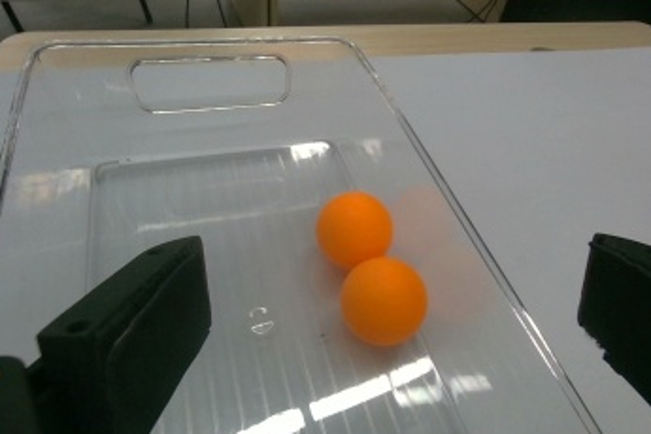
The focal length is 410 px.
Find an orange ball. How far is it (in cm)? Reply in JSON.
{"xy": [383, 297], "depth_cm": 17.6}
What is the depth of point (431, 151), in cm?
30.6
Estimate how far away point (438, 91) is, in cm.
35.8
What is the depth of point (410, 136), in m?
0.190
